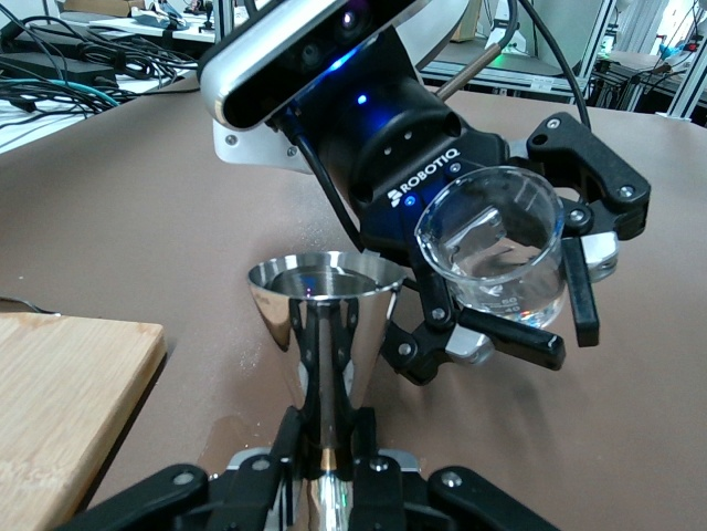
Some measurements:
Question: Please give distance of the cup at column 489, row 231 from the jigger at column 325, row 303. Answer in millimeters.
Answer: Roughly 112 mm.

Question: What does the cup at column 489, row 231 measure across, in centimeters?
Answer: Roughly 5.4 cm.

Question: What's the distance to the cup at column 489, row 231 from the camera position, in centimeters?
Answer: Roughly 19.1 cm.

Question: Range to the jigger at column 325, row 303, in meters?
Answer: Roughly 0.106 m.

